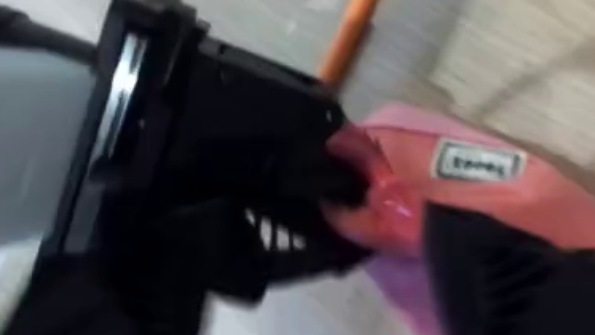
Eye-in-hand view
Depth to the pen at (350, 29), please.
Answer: 29.5 centimetres.
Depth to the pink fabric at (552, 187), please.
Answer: 23.8 centimetres.
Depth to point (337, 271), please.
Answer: 23.4 centimetres.
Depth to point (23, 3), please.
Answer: 41.6 centimetres.
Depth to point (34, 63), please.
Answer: 16.6 centimetres.
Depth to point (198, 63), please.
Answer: 18.1 centimetres.
